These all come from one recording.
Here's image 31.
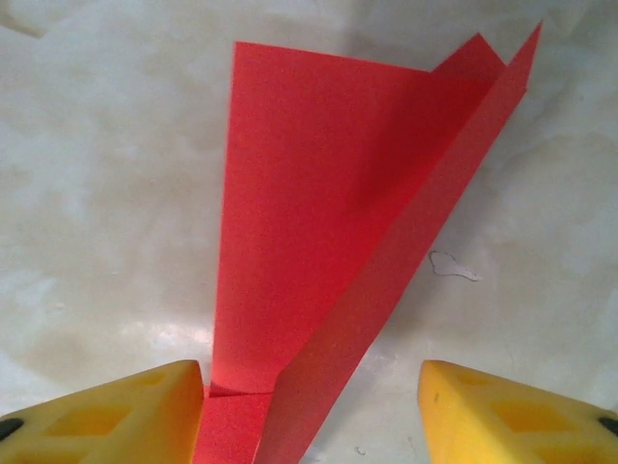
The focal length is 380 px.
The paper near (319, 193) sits 10.5 centimeters from the camera.
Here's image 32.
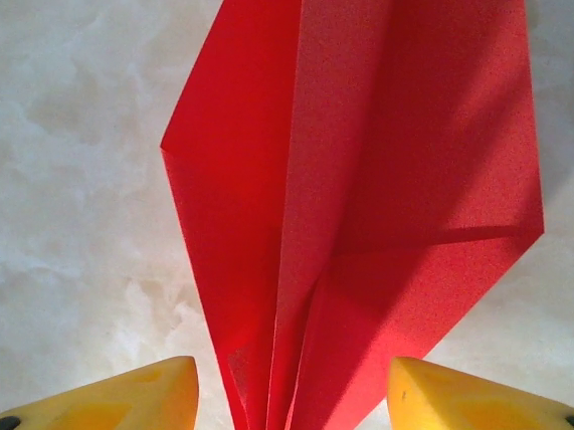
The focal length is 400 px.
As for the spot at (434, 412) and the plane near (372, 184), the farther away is the plane near (372, 184).
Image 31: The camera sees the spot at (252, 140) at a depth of 10.5 centimeters.
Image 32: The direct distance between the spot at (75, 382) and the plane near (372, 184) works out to 14.7 centimeters.
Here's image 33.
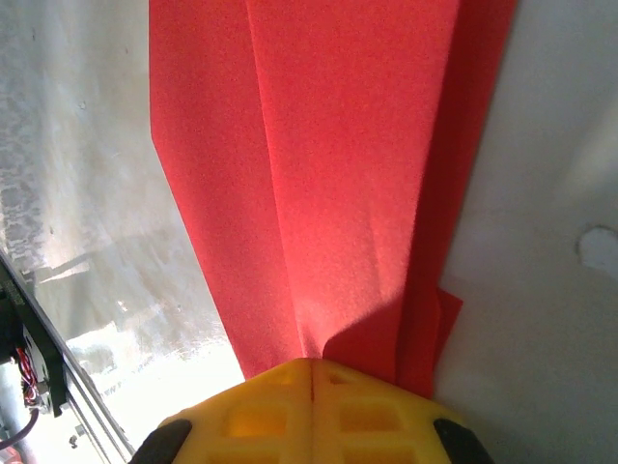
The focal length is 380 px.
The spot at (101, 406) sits 23.8 centimeters from the camera.
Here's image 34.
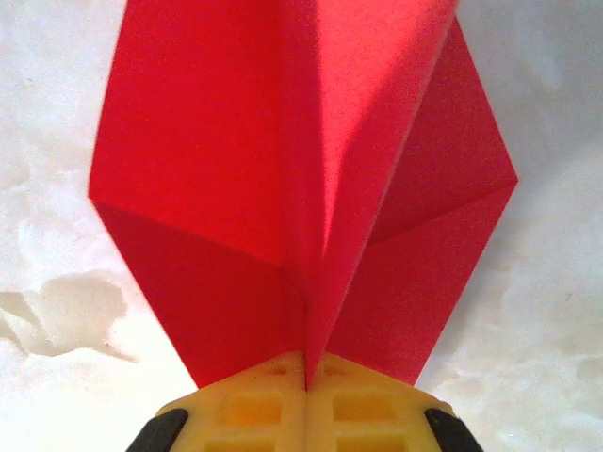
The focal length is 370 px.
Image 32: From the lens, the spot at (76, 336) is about 16.0 centimeters away.
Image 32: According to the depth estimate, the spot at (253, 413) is 11.5 centimeters from the camera.
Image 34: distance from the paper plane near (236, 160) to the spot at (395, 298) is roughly 5.2 centimeters
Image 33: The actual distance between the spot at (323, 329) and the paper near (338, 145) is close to 4.1 centimeters.
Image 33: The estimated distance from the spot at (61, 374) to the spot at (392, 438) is 32.0 centimeters.
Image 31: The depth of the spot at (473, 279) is 11.6 centimeters.
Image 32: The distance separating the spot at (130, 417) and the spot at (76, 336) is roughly 11.4 centimeters.
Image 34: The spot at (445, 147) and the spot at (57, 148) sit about 10.0 centimeters from each other.
